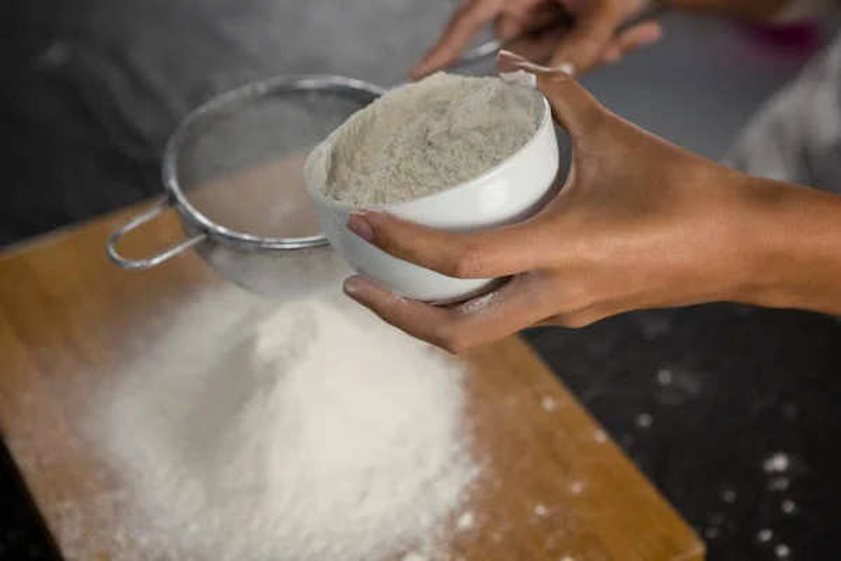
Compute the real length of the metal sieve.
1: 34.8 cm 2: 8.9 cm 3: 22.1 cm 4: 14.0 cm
1
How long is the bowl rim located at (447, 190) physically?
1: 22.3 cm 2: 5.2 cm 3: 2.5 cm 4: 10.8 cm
4
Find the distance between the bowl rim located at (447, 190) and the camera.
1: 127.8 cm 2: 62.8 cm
2
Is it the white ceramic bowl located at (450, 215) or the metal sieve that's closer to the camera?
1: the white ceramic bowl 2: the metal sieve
1
